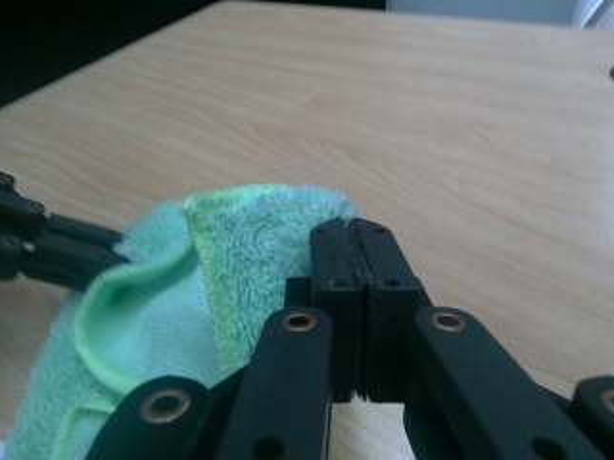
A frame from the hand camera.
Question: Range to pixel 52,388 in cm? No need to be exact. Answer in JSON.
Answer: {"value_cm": 17}

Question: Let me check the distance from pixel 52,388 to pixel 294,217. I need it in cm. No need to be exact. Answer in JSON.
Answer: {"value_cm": 13}

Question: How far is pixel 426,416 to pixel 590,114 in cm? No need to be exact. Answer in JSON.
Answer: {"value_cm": 31}

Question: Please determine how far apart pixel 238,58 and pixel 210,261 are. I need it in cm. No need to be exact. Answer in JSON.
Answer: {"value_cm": 40}

